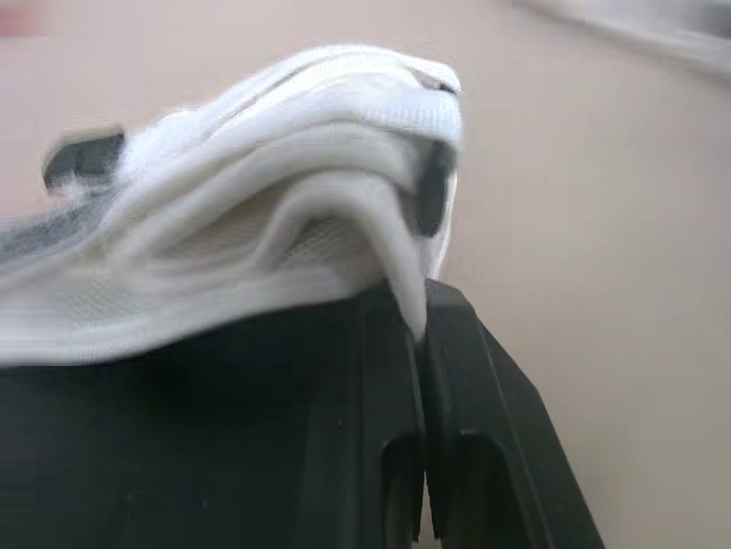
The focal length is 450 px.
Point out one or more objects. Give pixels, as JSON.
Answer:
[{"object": "sandal", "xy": [250, 195]}]

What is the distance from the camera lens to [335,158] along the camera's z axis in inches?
2.67

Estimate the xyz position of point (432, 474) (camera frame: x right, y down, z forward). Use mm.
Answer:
(9, 29, 63)

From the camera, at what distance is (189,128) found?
0.094 meters

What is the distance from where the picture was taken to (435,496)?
0.211 ft

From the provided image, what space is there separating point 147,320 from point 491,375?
7.0cm

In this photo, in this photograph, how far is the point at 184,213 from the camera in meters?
0.080

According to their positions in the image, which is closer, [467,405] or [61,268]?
[467,405]

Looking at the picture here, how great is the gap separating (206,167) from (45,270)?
0.053 meters

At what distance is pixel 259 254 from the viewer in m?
0.076

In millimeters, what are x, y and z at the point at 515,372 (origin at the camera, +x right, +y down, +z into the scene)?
(22, 15, 65)

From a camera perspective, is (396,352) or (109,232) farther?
(109,232)

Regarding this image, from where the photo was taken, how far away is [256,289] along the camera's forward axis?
0.261ft

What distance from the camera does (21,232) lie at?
102mm

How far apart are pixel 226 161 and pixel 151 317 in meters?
0.039

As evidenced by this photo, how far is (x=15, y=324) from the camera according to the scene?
105mm

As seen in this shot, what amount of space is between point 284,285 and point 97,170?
5.7 cm
